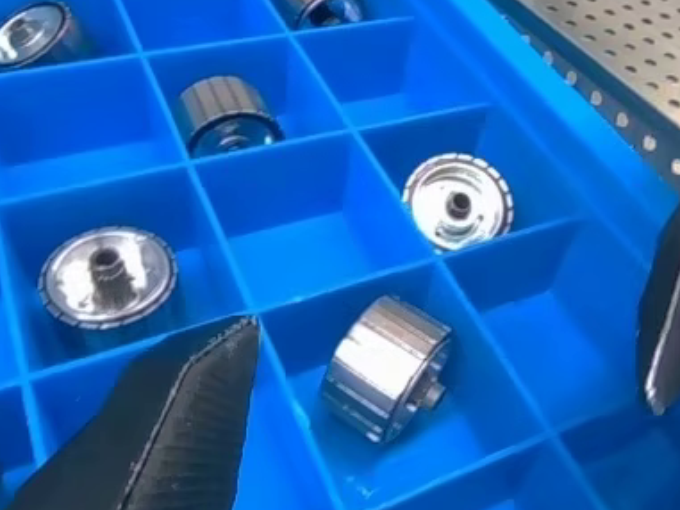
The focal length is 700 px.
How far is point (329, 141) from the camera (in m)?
0.217
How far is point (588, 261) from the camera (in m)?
0.208
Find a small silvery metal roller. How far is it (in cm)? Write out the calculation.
Location: (223, 113)
Endpoints: (178, 123), (264, 105)
Apparent span = sqrt((264 - 178)^2 + (123 - 105)^2) = 88 px
Actual span: about 2.7 cm
Depth = focal length * actual span / apparent span = 700 * 2.7 / 88 = 21.5 cm
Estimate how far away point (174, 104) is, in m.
0.228
